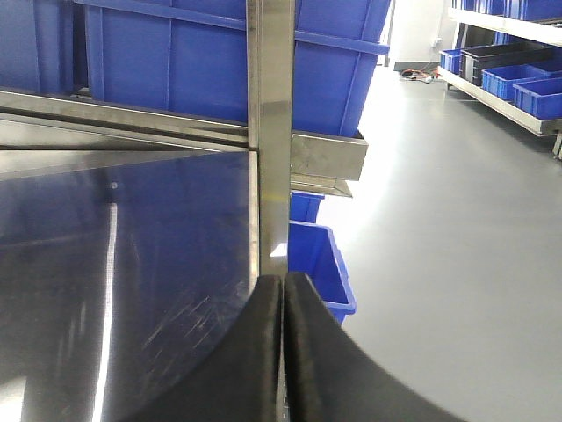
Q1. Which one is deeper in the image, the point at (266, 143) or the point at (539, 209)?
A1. point at (539, 209)

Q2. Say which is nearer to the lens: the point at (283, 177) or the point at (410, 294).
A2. point at (283, 177)

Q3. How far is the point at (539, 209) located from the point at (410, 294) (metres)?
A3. 1.06

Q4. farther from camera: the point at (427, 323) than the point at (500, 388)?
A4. Yes.

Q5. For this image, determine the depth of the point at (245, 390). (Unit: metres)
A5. 0.07

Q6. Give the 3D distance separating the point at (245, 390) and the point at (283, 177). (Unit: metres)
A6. 0.61

